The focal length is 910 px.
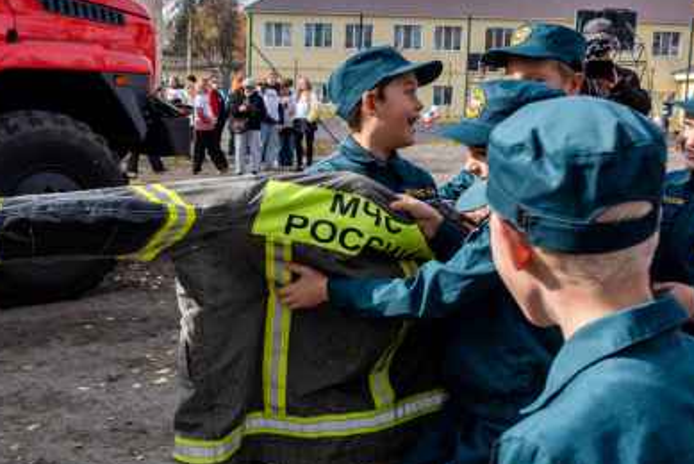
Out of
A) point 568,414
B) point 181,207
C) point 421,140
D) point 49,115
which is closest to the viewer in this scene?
point 568,414

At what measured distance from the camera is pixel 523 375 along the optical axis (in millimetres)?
2433

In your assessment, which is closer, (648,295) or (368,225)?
(648,295)

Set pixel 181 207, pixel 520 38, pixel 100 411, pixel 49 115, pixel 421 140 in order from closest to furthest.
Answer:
pixel 181 207 → pixel 520 38 → pixel 100 411 → pixel 49 115 → pixel 421 140

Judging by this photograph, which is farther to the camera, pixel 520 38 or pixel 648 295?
pixel 520 38

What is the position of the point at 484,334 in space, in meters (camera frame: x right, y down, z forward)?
(0.38, 0.28, 2.51)

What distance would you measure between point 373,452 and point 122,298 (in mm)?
4973

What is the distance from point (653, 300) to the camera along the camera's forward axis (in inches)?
50.3

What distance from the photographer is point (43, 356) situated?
5.75 m

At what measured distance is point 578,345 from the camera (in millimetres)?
1230

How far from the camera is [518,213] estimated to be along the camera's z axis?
124 cm

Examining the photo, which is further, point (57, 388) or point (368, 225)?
point (57, 388)

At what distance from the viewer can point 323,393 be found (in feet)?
8.51

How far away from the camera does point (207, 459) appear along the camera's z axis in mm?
2509

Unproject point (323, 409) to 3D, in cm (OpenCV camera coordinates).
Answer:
(-7, 51, 259)

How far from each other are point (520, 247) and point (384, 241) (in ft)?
4.23

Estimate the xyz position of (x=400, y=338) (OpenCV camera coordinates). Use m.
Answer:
(0.15, 0.31, 2.64)

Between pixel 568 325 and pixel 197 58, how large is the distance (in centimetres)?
7988

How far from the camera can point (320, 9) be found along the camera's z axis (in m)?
53.5

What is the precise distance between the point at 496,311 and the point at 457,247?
283mm

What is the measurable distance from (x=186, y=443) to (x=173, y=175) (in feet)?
47.0

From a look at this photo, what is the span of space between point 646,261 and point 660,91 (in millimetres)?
53643

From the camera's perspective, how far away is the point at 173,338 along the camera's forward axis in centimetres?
626
